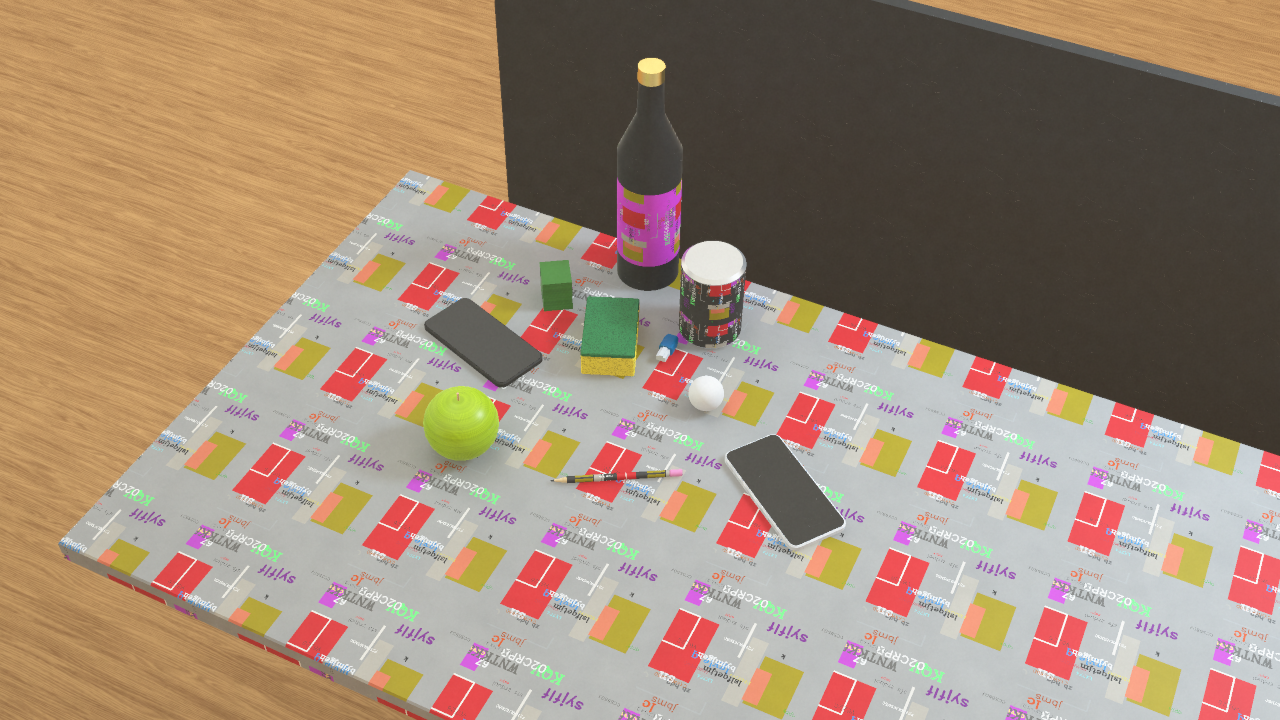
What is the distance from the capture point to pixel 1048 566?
1507 mm

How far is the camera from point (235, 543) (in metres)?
1.517

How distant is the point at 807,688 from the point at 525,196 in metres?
1.084

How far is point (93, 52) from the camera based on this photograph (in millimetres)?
3453

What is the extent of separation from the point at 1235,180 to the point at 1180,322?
0.232 m

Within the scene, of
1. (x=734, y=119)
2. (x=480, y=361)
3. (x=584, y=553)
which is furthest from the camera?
(x=734, y=119)

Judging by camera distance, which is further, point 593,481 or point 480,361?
point 480,361

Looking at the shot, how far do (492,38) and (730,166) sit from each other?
5.332ft

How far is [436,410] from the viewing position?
155.6cm

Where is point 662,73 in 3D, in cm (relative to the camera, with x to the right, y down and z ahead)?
(2.4, -31.1, 159.2)

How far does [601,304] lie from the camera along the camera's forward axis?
1.717 metres

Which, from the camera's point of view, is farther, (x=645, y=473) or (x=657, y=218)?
(x=657, y=218)

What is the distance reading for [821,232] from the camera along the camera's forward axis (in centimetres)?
204.5

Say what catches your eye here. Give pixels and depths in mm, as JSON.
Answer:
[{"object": "bottle", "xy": [649, 188], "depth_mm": 1671}, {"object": "sponge", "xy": [610, 336], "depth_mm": 1681}]

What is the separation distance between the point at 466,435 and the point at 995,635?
1.891 feet

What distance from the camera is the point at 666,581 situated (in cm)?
148.9

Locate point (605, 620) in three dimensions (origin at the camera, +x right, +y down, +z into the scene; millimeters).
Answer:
(-34, 259, 1456)

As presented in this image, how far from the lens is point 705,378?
163.2cm
